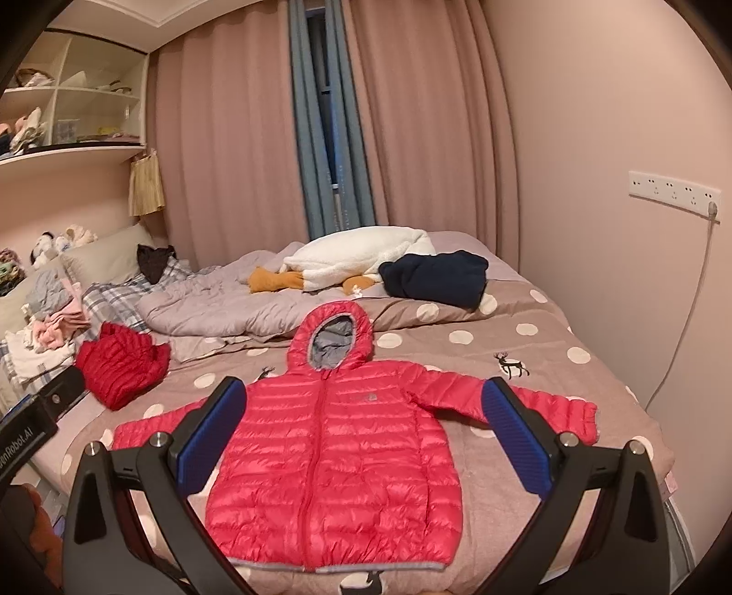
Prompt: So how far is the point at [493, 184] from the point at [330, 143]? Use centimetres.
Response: About 95.0 cm.

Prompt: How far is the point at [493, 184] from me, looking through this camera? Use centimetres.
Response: About 139.6 cm.

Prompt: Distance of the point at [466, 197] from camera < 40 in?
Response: No.

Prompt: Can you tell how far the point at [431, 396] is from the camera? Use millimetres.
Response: About 482 mm.

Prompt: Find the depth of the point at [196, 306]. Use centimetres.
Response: About 100.2 cm.

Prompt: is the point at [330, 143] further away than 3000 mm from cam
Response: No.

